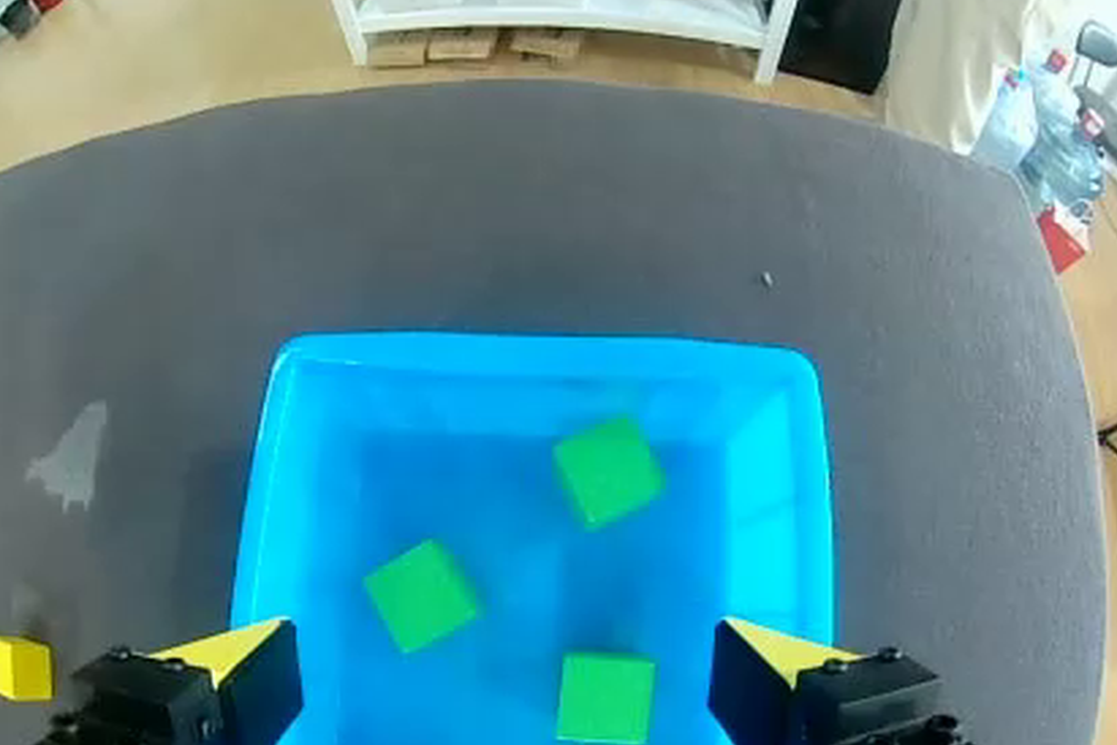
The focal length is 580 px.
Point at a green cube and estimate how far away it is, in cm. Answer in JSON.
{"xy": [419, 594], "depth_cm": 19.0}
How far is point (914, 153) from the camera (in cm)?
26.8
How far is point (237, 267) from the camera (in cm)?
27.0
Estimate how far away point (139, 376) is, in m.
0.26
